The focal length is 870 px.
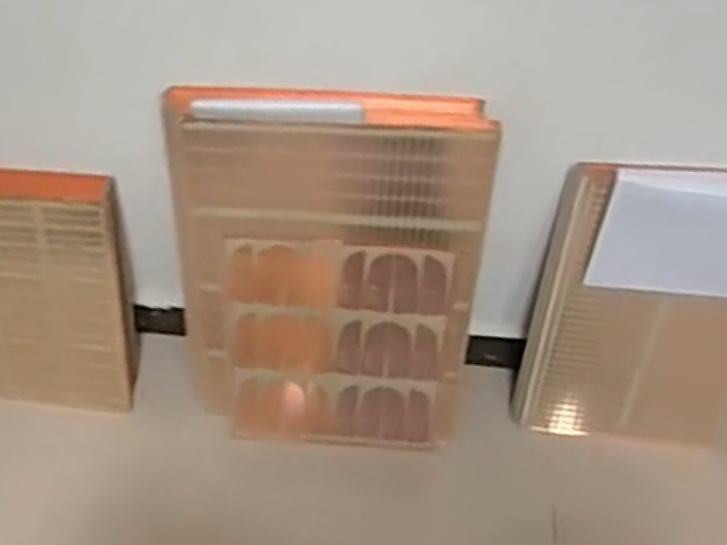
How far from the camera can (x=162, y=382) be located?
1548 mm

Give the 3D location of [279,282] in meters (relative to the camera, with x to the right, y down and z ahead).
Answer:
(-0.129, 0.015, 1.314)

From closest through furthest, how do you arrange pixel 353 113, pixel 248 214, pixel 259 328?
pixel 353 113
pixel 248 214
pixel 259 328

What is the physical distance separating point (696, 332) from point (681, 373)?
8.2cm

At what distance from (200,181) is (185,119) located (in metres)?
0.095

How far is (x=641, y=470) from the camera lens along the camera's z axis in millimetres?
1553

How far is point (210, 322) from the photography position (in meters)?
1.356

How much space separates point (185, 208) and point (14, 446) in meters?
0.755

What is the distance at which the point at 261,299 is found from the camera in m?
1.331

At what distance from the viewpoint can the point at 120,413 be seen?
1.537 metres

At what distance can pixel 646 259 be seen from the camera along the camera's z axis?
4.320 ft

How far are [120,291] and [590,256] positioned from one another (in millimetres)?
738

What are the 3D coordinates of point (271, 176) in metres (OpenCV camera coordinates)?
(-0.126, -0.131, 1.178)

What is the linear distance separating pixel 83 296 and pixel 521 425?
0.766 meters

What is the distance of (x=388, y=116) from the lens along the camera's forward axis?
1111 millimetres

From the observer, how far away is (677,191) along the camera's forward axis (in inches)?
49.33

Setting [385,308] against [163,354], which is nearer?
[385,308]

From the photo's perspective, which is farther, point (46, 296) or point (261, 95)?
point (46, 296)

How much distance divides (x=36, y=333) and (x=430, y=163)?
758 mm

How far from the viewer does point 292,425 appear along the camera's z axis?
58.32 inches

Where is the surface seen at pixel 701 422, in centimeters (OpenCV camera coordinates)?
(52.9, 24.0, 149.7)

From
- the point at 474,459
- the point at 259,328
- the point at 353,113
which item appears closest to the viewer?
the point at 353,113

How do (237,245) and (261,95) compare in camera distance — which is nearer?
(261,95)
